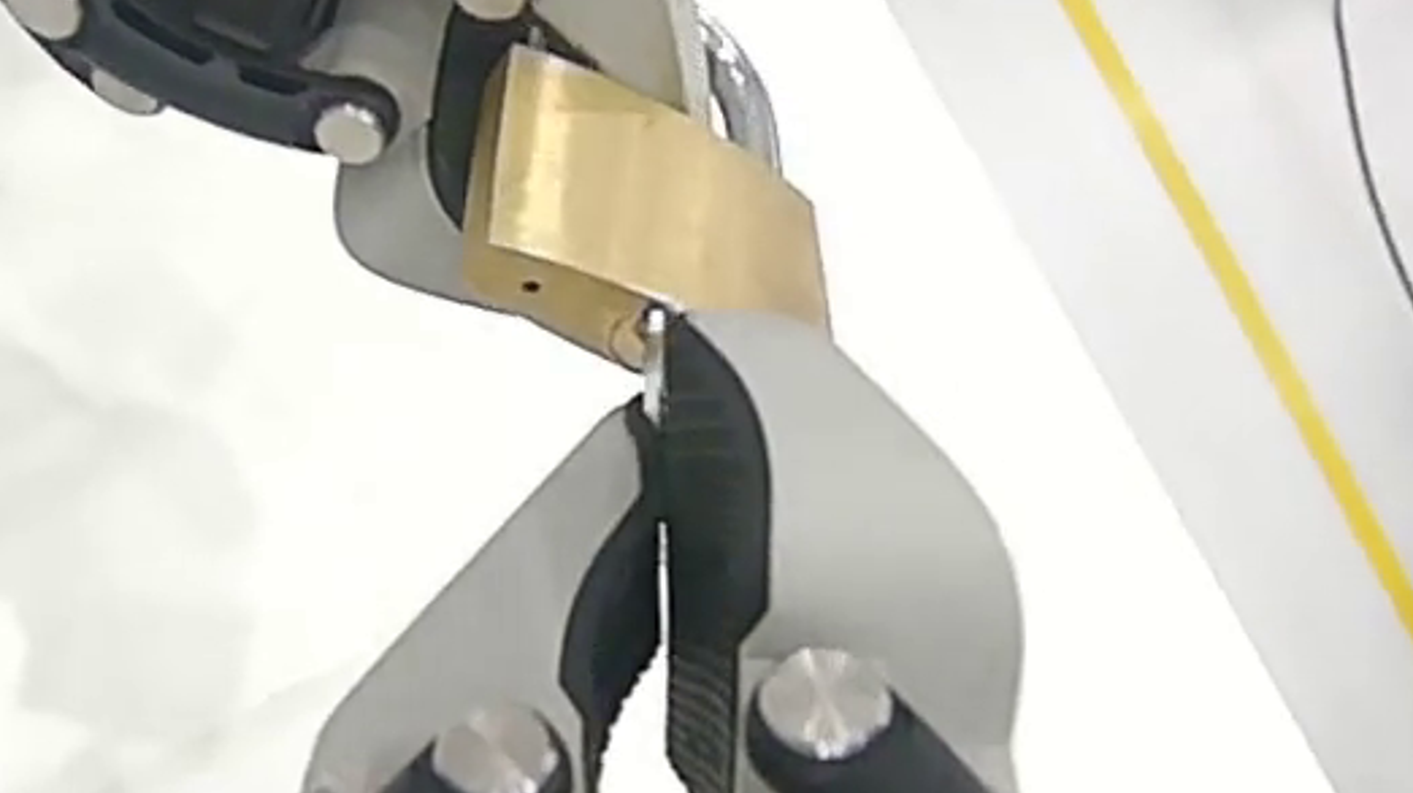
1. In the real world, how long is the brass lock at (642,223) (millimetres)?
44 millimetres
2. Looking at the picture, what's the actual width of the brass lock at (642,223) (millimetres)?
28 millimetres
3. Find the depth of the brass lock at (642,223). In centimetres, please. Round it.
14 centimetres
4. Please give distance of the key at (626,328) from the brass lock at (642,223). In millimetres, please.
12 millimetres
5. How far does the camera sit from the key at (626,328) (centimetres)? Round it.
15 centimetres
